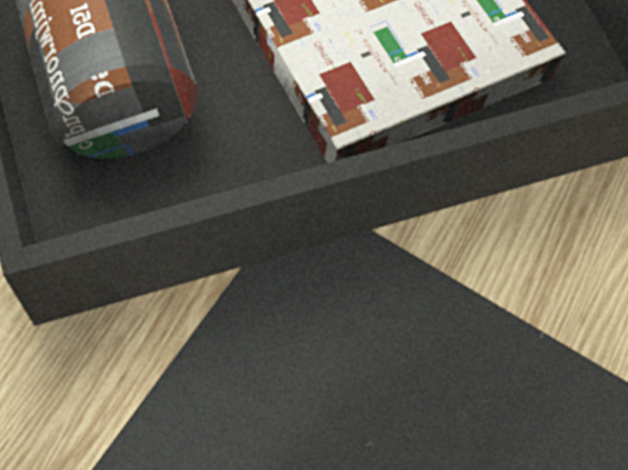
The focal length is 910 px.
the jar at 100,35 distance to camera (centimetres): 47.0
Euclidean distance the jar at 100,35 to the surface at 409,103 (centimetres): 18.1
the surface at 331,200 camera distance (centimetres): 47.6
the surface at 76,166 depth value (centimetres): 53.1
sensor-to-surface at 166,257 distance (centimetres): 47.0
